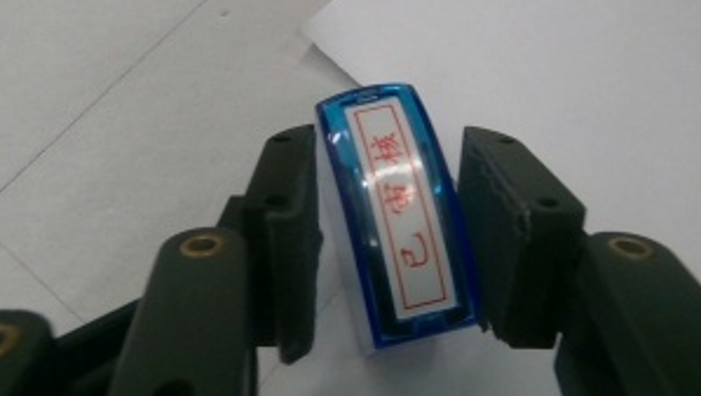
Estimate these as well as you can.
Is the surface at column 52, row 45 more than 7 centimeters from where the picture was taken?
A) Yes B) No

A) Yes

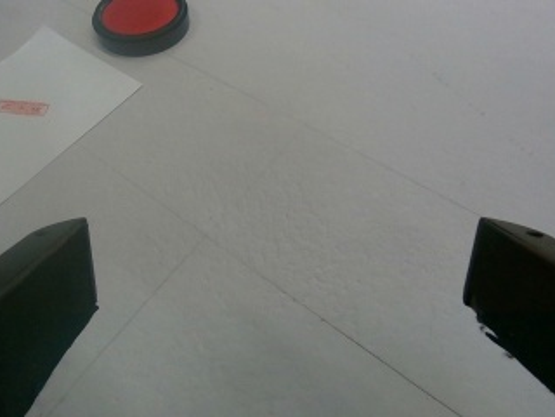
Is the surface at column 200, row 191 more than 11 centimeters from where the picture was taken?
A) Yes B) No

A) Yes

